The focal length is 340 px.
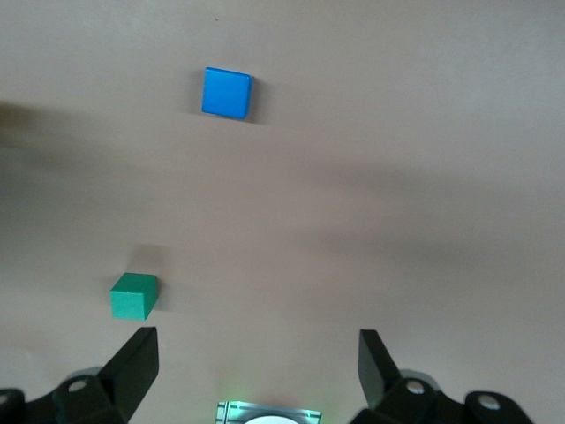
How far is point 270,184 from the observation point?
47.9 centimetres

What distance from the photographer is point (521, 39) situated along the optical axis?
41.4 centimetres

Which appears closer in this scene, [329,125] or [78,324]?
[329,125]

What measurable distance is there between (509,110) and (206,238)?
452mm

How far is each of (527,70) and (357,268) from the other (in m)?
0.344

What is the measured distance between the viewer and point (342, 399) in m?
0.636

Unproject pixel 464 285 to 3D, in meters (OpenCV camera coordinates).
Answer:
(0.289, 0.116, 0.544)

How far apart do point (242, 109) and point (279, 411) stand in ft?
1.829

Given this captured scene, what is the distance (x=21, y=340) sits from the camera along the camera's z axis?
0.578 m

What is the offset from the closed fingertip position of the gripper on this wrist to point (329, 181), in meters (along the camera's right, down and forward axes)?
(0.074, -0.104, 0.315)

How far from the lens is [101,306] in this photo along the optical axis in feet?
1.817

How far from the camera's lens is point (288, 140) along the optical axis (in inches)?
17.98

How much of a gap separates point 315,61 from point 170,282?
15.20 inches

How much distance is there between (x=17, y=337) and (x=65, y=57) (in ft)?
1.546

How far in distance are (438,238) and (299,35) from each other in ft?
1.132

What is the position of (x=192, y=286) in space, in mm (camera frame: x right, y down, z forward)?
(-146, 116, 541)

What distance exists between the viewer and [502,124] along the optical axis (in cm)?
45.1

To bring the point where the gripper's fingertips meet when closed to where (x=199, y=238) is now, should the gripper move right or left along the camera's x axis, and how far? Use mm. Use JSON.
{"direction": "left", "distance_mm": 116}

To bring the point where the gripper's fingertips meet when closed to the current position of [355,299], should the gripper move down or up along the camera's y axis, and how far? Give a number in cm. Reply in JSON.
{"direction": "down", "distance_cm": 8.0}

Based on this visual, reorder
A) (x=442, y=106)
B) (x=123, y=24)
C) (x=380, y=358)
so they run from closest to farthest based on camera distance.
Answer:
(x=380, y=358), (x=123, y=24), (x=442, y=106)

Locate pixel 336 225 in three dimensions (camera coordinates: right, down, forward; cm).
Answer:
(7.6, 1.8, 50.3)

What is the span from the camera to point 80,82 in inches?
16.83

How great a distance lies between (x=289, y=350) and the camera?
590 mm

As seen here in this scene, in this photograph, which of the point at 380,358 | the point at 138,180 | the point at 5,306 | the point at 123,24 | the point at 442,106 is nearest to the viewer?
the point at 380,358

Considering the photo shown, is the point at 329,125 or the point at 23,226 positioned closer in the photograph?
the point at 329,125

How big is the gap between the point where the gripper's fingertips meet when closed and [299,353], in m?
0.469

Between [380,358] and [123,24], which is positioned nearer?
[380,358]
